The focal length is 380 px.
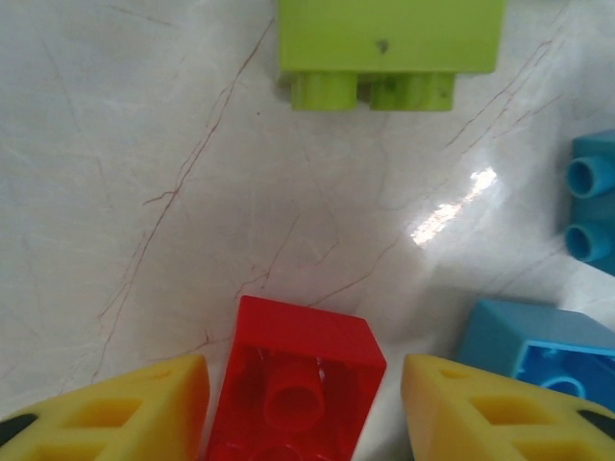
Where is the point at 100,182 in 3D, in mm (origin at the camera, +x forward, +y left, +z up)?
(84, 45, 11)

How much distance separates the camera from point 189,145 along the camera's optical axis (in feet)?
0.27

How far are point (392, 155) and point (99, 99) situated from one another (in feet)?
0.21

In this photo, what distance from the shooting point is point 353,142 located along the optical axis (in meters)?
0.09

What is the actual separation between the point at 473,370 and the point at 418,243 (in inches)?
1.24

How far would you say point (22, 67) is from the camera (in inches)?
2.97

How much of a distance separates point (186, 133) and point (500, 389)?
3.22 inches

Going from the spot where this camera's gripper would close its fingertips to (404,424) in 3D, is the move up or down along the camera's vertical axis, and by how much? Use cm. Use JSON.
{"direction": "down", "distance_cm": 2.2}

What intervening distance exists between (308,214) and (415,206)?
1.03 inches

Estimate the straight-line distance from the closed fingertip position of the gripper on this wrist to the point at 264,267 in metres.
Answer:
0.03

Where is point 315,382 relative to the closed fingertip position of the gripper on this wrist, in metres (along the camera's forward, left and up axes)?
(-0.012, -0.002, 0.003)

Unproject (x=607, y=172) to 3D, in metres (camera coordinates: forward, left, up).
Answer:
(0.079, -0.064, 0.013)

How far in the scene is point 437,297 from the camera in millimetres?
100

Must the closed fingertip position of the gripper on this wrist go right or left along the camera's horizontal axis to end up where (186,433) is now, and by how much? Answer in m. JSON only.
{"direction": "left", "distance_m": 0.024}

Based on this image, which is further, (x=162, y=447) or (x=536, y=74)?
(x=536, y=74)

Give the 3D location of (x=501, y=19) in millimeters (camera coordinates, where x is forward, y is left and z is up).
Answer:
(52, -28, 29)

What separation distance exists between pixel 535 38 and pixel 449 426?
8.3 centimetres

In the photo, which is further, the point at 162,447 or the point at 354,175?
the point at 354,175

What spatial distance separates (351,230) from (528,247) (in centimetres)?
4.8

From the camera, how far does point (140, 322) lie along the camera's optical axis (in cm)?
9.4

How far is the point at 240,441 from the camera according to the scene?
8.4 centimetres

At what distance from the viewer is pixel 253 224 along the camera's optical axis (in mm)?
89

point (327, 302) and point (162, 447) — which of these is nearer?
point (162, 447)

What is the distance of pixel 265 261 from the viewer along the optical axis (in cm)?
9.2

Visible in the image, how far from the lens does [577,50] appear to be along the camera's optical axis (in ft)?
0.28
